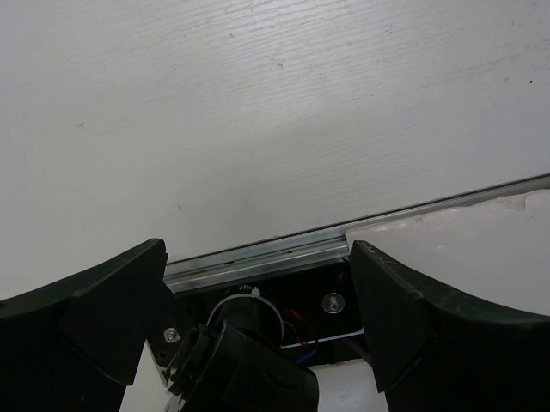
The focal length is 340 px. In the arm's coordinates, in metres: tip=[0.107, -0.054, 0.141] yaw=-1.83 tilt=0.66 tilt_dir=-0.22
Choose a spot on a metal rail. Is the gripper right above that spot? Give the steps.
Metal rail: pixel (320, 245)
Spot straight below the gripper: (268, 192)
Error right in the picture ≈ 0.044 m
Error up in the picture ≈ -0.045 m
Picture right, in the arm's axes = (cos(yaw), sin(yaw)) = (cos(-1.83), sin(-1.83)) = (-0.256, -0.967)
Picture up, in the arm's axes = (-sin(yaw), cos(yaw)) = (0.967, -0.256)
Move = error right × picture right + error up × picture up = 0.044 × (-0.256, -0.967) + (-0.045) × (0.967, -0.256) = (-0.055, -0.031) m
Goal = tip + move = (0.107, -0.054) + (-0.055, -0.031) = (0.052, -0.085) m
Distance to move = √((-0.055)² + (-0.031)²) = 0.063 m
Lined up (within 0.02 m)? 0.063 ≥ 0.02, so no
